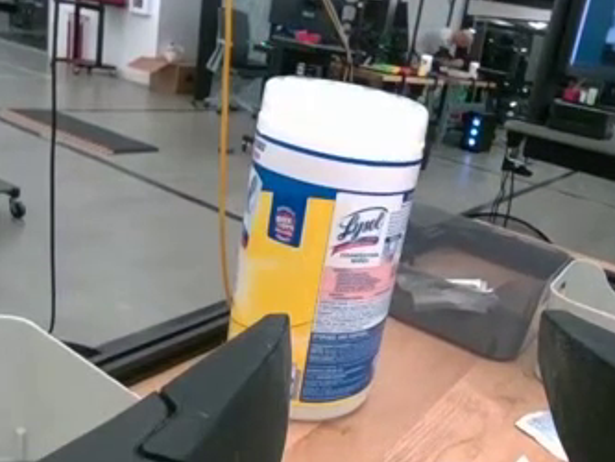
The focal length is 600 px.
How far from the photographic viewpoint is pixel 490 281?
1.762ft

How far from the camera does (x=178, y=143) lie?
4.647 m

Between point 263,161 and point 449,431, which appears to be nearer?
point 263,161

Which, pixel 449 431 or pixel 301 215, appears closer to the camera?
pixel 301 215

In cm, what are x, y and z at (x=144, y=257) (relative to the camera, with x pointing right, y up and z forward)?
(-67.9, -11.2, 258.4)

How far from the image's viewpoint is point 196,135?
494.3 centimetres

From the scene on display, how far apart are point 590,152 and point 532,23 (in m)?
4.267

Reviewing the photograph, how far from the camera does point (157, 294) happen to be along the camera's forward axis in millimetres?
2275

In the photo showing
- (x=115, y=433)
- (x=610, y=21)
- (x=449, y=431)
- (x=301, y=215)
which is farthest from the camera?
(x=610, y=21)

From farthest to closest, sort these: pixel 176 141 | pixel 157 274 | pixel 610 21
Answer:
pixel 176 141 → pixel 157 274 → pixel 610 21

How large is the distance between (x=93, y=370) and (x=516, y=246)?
1.372ft

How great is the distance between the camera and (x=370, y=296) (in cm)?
37.5

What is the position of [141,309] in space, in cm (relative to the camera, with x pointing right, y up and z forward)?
(-58.1, -27.6, 216.4)

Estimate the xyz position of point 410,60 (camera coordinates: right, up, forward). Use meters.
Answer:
(0.843, 1.386, 4.791)

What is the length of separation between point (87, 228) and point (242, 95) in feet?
9.302

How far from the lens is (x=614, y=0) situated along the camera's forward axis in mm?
1080

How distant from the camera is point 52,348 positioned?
0.978ft

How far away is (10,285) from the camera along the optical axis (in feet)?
7.248

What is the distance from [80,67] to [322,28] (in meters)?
2.439

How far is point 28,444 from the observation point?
327mm

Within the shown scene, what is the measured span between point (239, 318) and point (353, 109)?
0.161m

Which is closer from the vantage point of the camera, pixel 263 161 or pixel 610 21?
pixel 263 161

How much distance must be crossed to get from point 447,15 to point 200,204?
3004 millimetres
